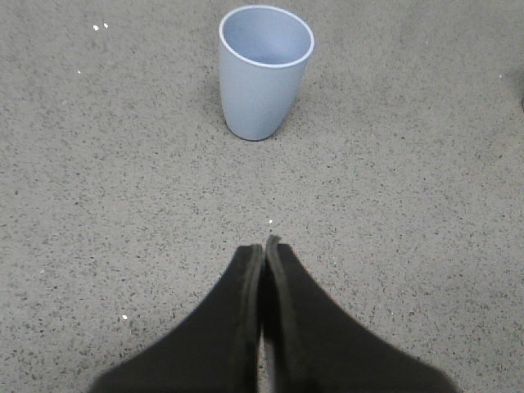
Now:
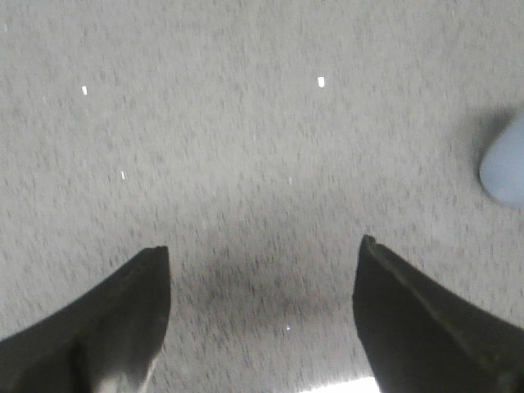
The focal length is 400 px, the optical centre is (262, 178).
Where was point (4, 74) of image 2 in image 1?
[8, 33]
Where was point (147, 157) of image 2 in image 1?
[121, 104]
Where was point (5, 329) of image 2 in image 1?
out of view
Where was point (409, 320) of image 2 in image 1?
on the gripper
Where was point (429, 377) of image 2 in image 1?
on the gripper
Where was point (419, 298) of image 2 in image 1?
on the gripper
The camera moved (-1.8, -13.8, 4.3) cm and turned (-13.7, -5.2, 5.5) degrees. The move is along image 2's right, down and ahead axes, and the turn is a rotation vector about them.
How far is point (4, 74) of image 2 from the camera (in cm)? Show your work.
Match in image 1: (8, 33)
Lens distortion: small
Without the rotation = (8, 33) rotated by (13.7, 5.2, -5.5) degrees = (13, -49)
Shift in y = -49 − 74 = -123 px
Pixels from centre = -49 − 178 = -227 px
Depth = (focal length × move down − pixels from centre × move ahead) / shift = (400 × (-13.8) − (-227) × 4.3) / (-123) = (-5520 − (-976.1)) / (-123) = -4543.9 / (-123) = 36.9 cm
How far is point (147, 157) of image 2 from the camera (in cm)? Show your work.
Match in image 1: (121, 104)
Lens distortion: small
Without the rotation = (121, 104) rotated by (13.7, 5.2, -5.5) degrees = (141, 16)
Shift in y = 16 − 157 = -141 px
Pixels from centre = 16 − 178 = -162 px
Depth = (focal length × move down − pixels from centre × move ahead) / shift = (400 × (-13.8) − (-162) × 4.3) / (-141) = (-5520 − (-696.6)) / (-141) = -4823.4 / (-141) = 34.2 cm
